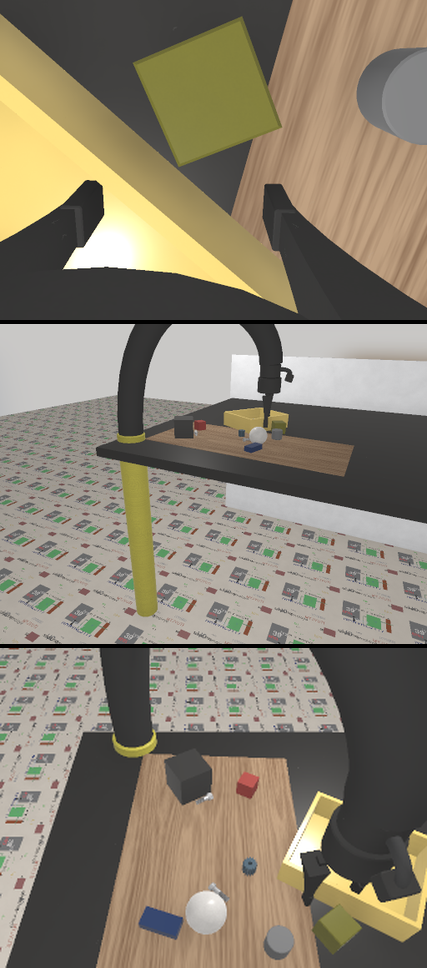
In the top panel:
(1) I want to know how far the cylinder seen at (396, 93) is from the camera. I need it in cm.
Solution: approximately 14.4 cm
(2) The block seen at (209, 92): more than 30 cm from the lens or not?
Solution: no
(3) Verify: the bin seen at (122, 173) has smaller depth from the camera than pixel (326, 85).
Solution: yes
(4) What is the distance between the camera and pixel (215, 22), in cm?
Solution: approximately 16.9 cm
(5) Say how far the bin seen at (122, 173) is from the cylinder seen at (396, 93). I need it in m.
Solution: approximately 0.104 m
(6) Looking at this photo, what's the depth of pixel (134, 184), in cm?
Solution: approximately 13.8 cm
